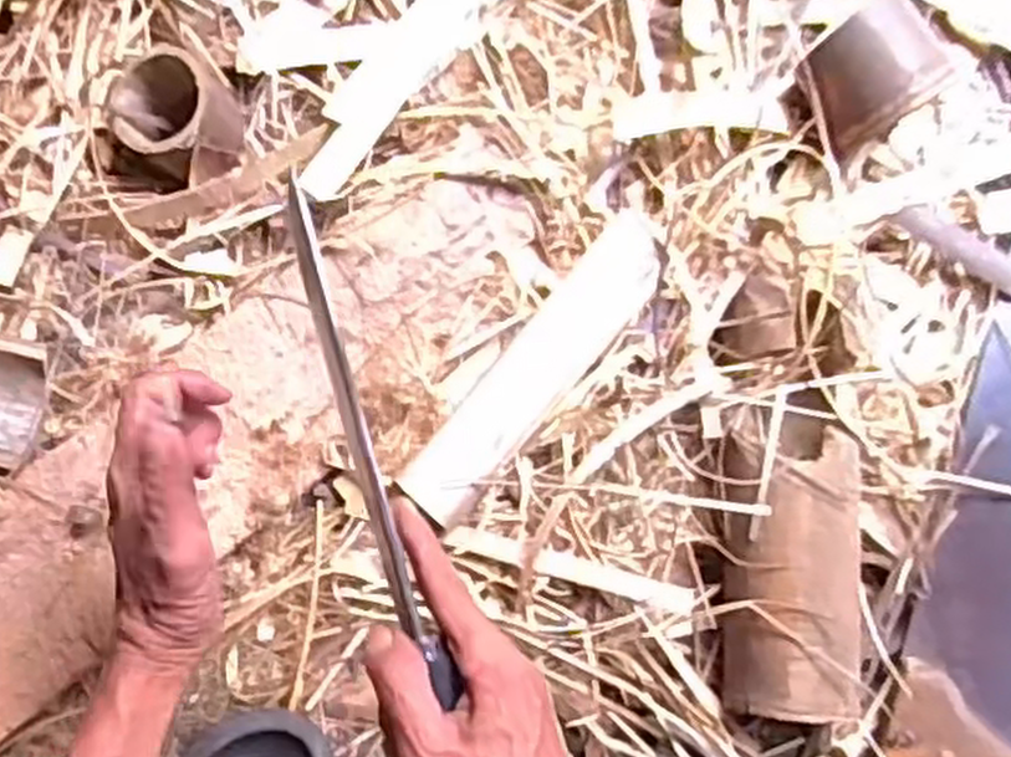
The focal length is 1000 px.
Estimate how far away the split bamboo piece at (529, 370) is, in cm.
63.1
